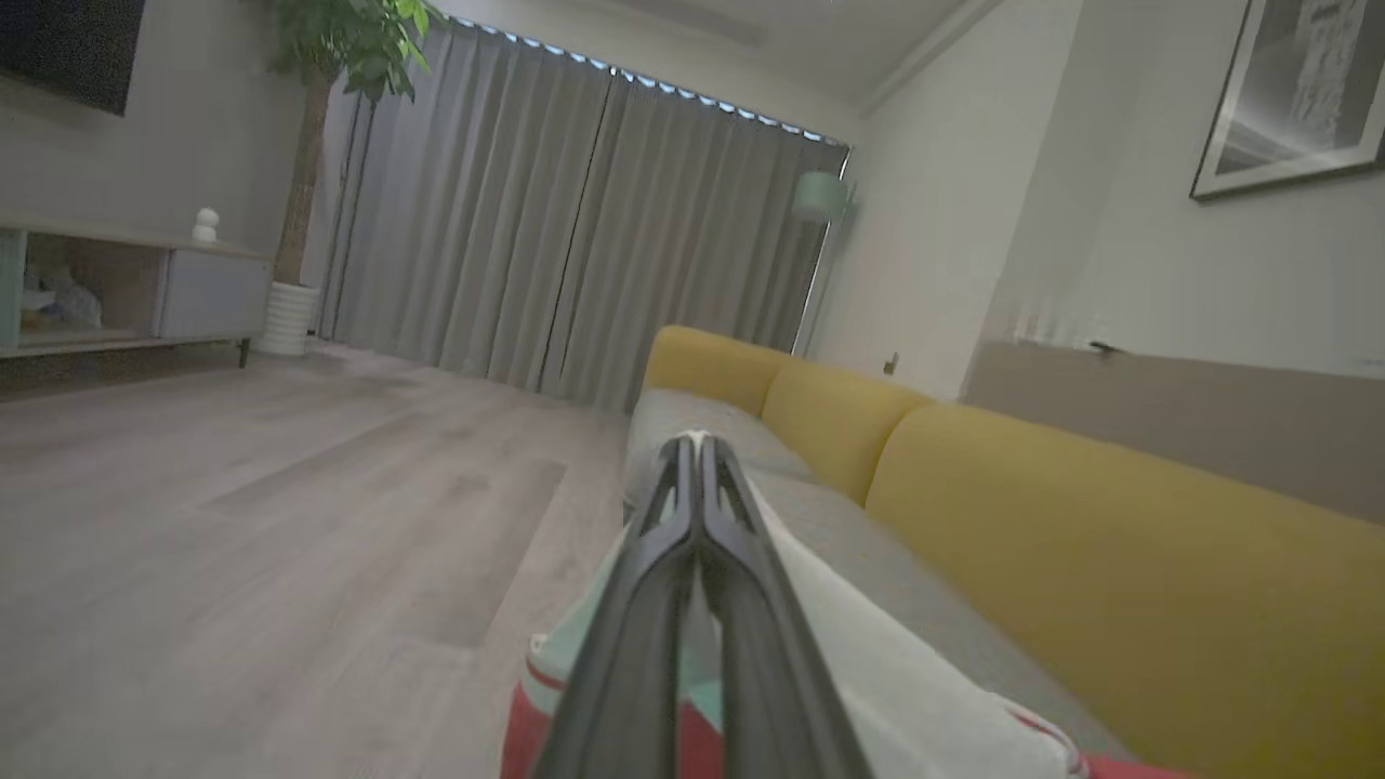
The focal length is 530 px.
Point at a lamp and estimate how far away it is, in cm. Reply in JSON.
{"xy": [825, 196], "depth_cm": 284.7}
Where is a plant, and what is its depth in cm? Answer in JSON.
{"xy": [353, 39], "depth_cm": 221.5}
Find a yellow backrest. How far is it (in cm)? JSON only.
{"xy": [1185, 588], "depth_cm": 63.6}
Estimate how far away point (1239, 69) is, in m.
1.243
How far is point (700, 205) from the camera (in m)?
3.279
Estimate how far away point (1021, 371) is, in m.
1.450
